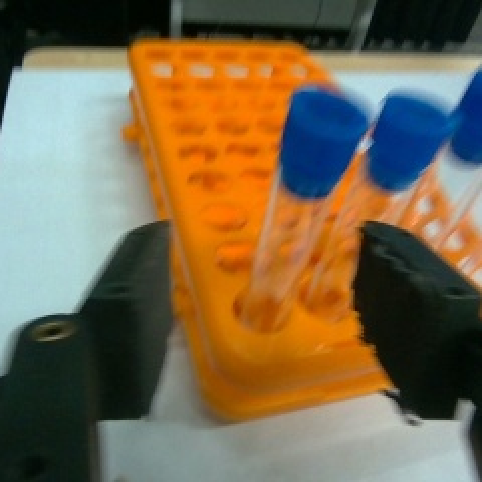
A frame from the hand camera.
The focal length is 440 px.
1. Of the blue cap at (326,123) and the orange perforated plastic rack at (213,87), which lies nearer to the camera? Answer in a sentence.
In this photo, of the blue cap at (326,123) and the orange perforated plastic rack at (213,87), the one closer to the camera is the blue cap.
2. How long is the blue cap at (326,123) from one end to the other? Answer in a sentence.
The true length of the blue cap at (326,123), not its pixel size, is 21 mm.
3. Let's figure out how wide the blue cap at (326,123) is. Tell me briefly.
Width-wise, the blue cap at (326,123) comes in at 14 mm.
